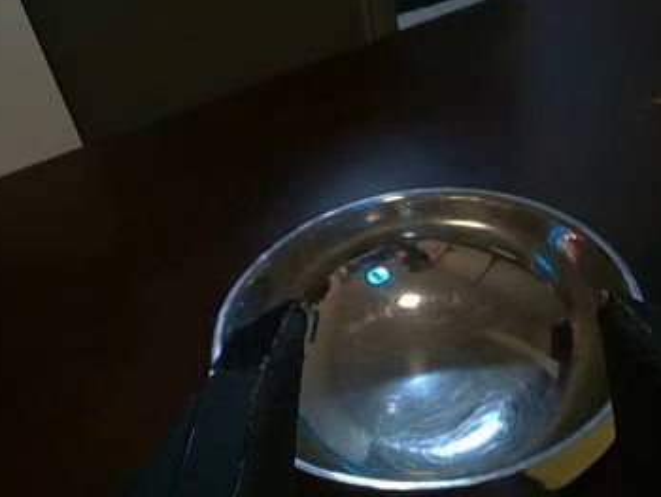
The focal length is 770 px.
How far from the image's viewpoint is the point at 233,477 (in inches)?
2.88

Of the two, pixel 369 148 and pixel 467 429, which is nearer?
pixel 467 429

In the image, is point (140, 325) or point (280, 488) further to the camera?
point (140, 325)

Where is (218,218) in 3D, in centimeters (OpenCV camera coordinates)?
(-7.0, -2.0, 49.7)

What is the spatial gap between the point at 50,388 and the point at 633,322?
35.7 cm

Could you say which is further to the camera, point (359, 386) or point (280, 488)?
point (359, 386)

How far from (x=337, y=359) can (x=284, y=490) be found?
0.822 feet

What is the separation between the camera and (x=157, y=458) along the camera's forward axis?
3.10 inches

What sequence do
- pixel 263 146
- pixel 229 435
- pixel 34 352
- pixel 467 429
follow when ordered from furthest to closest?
pixel 263 146 > pixel 34 352 > pixel 467 429 > pixel 229 435

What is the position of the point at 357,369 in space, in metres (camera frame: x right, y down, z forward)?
(0.013, 0.052, 0.339)

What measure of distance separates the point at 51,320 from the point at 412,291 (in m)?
0.21

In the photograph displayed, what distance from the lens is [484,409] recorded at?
0.31m

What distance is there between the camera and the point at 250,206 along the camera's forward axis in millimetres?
500

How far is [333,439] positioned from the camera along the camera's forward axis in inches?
12.13

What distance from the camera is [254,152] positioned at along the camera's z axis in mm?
561

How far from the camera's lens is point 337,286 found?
1.188 feet

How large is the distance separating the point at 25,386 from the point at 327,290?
0.541 ft

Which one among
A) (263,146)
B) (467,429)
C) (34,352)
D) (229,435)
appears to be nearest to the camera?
(229,435)

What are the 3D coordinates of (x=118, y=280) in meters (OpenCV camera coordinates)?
(-0.122, 0.018, 0.461)

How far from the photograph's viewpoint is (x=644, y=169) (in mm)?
452

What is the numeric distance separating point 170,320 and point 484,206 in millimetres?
181

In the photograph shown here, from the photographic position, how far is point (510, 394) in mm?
313

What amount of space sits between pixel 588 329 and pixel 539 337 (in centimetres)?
2.3
